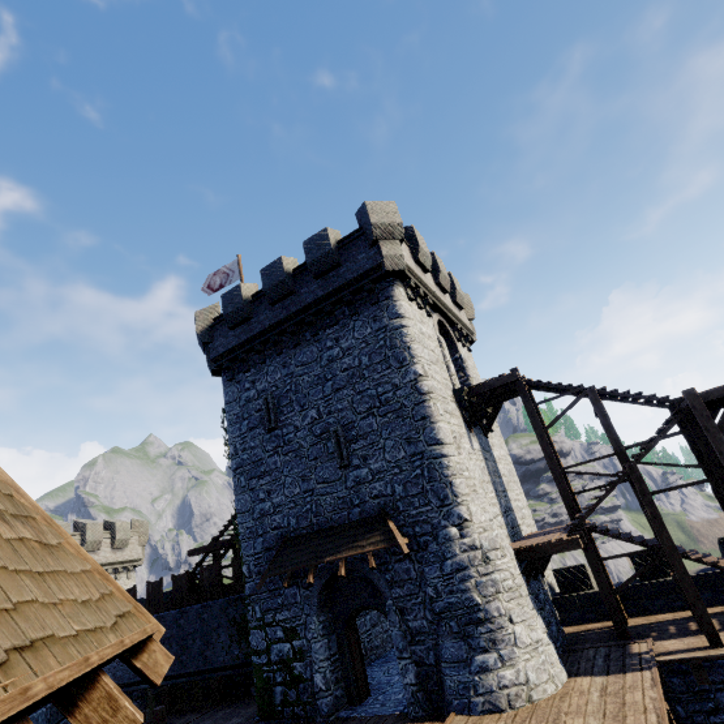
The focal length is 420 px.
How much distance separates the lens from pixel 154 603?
2215 centimetres

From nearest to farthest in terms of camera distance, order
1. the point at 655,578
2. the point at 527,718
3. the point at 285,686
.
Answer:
the point at 527,718 → the point at 285,686 → the point at 655,578

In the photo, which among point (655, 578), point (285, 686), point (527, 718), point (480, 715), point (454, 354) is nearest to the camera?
point (527, 718)

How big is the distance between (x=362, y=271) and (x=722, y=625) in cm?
1653

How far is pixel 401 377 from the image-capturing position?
1516cm

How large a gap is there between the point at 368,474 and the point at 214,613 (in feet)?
36.8

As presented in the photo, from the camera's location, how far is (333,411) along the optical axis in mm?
16328

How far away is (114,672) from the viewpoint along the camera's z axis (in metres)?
20.9

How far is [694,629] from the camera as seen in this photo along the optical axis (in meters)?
13.1

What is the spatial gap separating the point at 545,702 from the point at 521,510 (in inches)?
349

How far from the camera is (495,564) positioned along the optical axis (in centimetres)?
1233

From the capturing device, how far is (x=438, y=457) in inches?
541

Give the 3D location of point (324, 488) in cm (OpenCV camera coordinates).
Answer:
(-142, 476, 1572)

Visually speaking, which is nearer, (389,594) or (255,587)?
(389,594)

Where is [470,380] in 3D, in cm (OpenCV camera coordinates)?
(530, 88, 2041)

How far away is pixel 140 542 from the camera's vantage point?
33204mm

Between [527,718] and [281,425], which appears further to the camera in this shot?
[281,425]

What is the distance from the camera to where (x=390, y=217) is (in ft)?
54.5

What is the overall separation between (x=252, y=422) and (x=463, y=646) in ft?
37.7

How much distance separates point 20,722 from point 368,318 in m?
15.0

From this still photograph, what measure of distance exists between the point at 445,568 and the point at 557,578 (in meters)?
7.96

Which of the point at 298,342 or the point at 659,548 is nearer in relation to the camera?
the point at 659,548

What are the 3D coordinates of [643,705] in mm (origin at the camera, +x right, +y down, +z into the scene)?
(6334, 7705, 9366)
